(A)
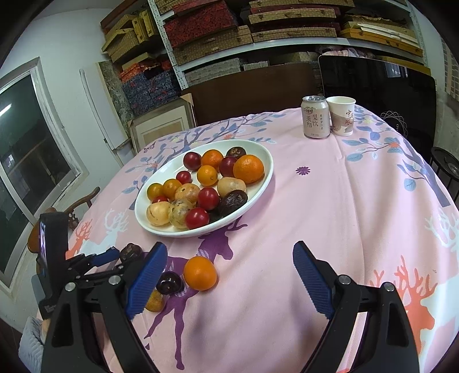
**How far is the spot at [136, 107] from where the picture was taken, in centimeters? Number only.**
128.4

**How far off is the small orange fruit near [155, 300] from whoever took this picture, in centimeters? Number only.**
16.0

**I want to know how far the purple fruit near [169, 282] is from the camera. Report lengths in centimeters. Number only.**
17.5

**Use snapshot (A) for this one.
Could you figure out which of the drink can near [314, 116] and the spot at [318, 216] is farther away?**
drink can near [314, 116]

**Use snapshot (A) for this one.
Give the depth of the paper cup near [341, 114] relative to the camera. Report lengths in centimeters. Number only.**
30.0

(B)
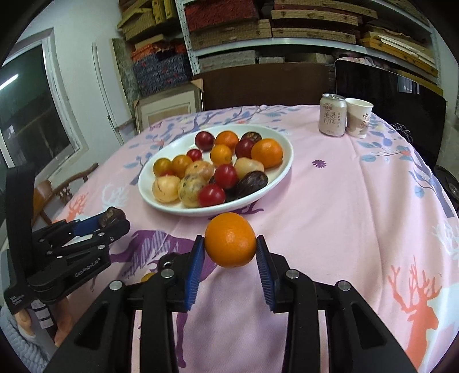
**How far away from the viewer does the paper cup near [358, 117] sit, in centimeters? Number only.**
28.6

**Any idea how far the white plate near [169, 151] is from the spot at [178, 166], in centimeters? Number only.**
9.7

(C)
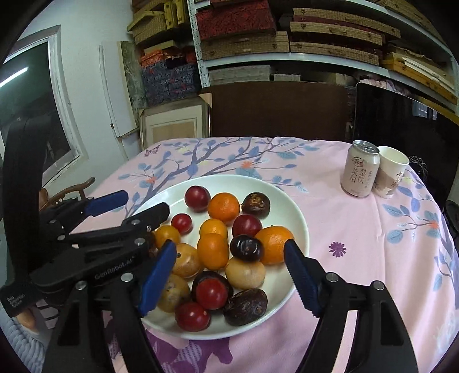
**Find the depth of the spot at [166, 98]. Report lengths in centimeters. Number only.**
118.7

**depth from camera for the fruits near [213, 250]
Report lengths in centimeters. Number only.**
17.1

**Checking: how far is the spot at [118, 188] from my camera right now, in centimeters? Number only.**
38.4

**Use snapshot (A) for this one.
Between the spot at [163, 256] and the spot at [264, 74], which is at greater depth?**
spot at [264, 74]

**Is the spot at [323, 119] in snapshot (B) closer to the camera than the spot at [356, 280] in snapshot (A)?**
No.

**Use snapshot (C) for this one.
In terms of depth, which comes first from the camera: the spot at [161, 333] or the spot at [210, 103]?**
spot at [161, 333]

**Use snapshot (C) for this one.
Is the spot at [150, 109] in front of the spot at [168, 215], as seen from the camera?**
No.

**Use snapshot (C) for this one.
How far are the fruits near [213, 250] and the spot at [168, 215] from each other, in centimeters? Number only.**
5.7

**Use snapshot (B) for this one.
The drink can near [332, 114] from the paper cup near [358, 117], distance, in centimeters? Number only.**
6.8

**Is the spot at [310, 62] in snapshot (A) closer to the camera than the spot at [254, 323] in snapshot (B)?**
No.

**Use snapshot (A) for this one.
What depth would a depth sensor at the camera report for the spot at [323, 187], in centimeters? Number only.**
24.2

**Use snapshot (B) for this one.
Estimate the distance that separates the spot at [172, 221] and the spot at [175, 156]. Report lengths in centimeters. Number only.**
16.5

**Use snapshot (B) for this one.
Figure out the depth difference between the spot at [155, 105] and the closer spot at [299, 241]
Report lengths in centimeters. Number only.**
98.0

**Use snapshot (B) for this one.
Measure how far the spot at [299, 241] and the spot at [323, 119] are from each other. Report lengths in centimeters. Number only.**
29.7

